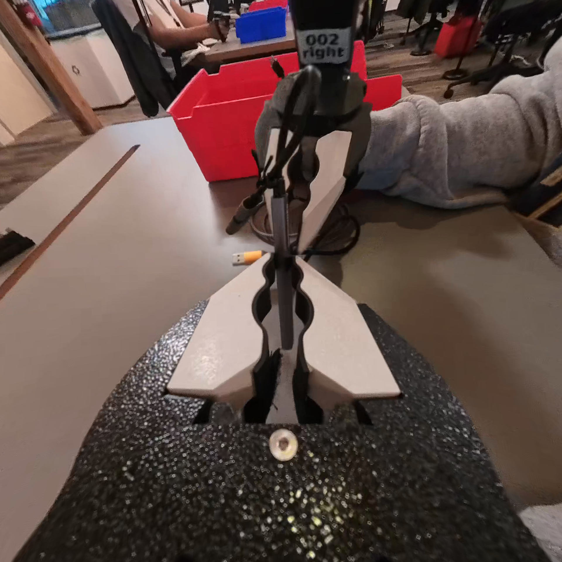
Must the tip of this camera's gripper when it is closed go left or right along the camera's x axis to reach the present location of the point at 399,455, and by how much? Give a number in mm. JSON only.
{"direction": "right", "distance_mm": 24}

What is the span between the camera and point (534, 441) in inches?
5.57

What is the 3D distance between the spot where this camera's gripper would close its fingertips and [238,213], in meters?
0.047

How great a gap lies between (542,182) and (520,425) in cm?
23.4

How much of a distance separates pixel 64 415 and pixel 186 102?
40.1cm

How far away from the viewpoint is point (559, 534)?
11.8 centimetres

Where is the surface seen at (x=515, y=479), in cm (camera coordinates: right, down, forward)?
(13.2, 11.2, 13.3)

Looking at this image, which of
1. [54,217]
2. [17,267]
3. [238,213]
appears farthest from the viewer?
[54,217]

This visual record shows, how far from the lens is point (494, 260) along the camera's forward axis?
0.222 meters

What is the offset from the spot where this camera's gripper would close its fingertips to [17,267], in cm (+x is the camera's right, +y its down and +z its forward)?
(-34.8, -0.2, 15.9)

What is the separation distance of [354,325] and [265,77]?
510mm

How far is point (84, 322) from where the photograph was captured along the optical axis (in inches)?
9.57

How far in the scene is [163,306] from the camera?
242 millimetres

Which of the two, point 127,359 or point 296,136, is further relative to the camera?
point 127,359

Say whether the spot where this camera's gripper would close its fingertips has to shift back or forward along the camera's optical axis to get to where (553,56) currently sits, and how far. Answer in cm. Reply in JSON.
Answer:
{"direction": "forward", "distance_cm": 8.3}

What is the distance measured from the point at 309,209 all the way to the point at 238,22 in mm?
1799

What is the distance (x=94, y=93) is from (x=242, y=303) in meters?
4.938

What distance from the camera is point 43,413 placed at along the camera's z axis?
0.191 metres

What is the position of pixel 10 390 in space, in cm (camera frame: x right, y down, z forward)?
(-23.8, 9.6, 20.7)

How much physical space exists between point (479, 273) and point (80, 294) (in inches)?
16.23

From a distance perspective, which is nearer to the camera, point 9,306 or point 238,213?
point 238,213

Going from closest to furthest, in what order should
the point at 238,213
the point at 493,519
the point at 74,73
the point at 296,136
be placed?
1. the point at 493,519
2. the point at 296,136
3. the point at 238,213
4. the point at 74,73

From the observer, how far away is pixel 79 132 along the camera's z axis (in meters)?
2.948

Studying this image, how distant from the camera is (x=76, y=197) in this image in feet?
1.349

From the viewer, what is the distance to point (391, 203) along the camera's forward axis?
29.2 cm

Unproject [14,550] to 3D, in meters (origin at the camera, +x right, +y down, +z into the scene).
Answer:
(-0.162, 0.163, 0.143)
